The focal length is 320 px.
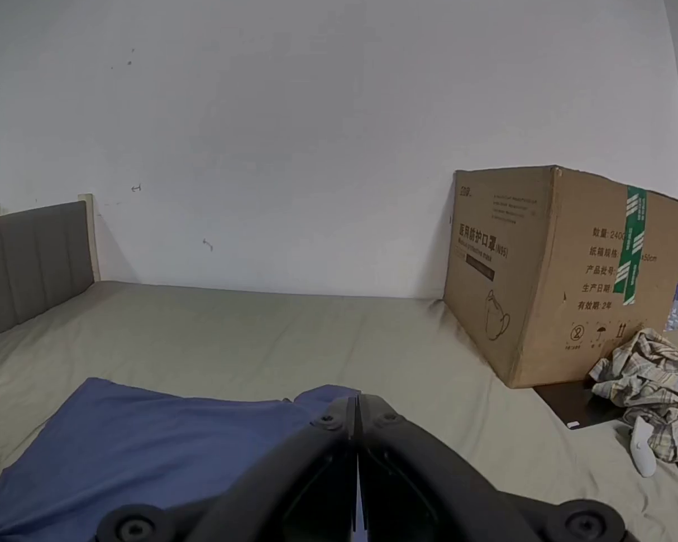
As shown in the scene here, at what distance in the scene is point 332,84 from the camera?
1012 millimetres

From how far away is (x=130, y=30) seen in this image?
3.037 feet

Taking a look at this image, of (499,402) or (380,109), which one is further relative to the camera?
(380,109)

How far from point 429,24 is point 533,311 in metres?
1.080

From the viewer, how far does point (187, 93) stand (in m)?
1.021

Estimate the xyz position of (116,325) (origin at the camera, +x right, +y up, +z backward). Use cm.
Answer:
(-68.4, -17.0, -81.7)

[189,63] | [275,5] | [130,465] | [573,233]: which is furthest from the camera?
[189,63]

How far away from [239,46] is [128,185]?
0.711 meters

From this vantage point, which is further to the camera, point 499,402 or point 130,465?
point 499,402

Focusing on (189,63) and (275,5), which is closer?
(275,5)

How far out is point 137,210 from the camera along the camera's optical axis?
114.6 centimetres

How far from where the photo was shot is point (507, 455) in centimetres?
43.4

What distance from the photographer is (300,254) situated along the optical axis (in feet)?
3.893

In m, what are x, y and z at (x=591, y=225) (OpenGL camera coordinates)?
(0.523, 0.093, -0.517)

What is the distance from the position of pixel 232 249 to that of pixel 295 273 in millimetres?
261

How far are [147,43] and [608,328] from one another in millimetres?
1870

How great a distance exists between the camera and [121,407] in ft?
1.632

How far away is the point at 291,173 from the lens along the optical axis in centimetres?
110.6

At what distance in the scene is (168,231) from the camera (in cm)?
117.0

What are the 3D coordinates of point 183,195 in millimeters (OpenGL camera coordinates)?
(-613, 291, -1132)

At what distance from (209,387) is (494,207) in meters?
0.828

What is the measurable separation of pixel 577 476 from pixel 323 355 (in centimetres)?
61.5

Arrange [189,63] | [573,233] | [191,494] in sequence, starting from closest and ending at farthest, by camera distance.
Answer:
[191,494] < [573,233] < [189,63]
